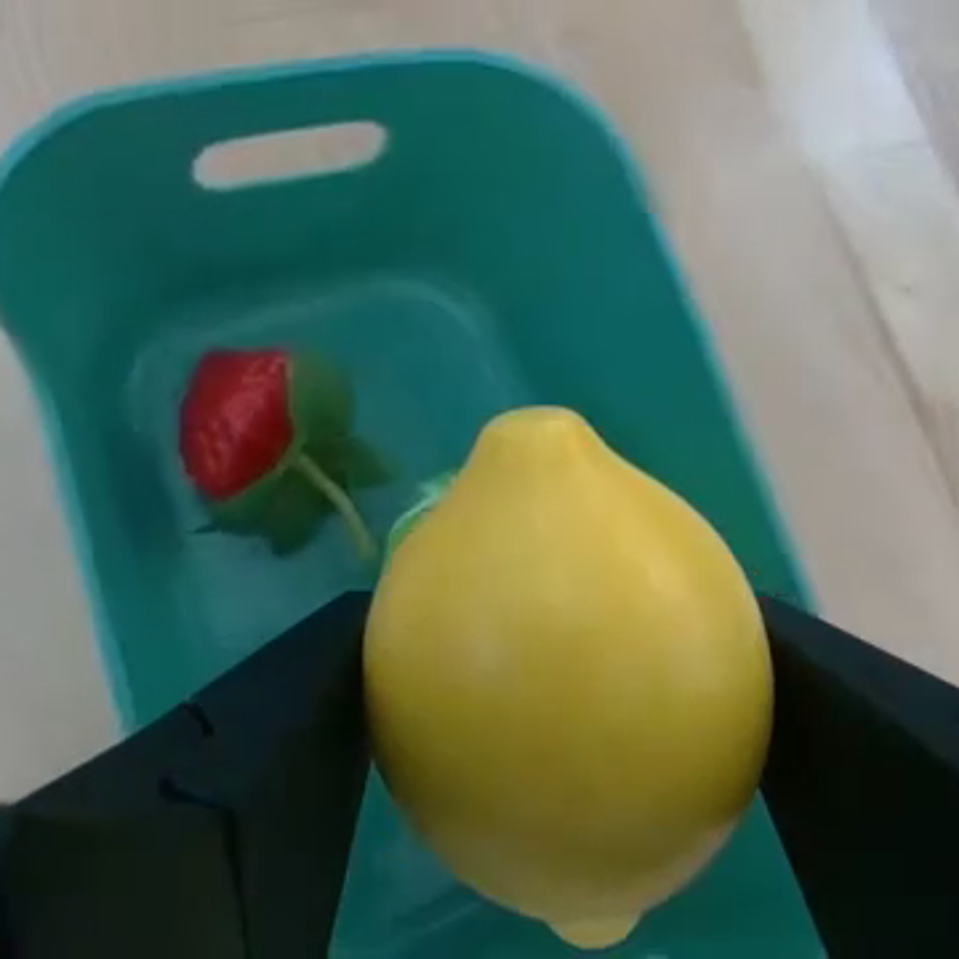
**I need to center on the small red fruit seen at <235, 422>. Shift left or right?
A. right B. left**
B

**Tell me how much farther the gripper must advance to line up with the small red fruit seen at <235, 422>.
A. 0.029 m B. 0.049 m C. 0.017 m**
B

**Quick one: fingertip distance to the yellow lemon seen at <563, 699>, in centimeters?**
2.7 cm

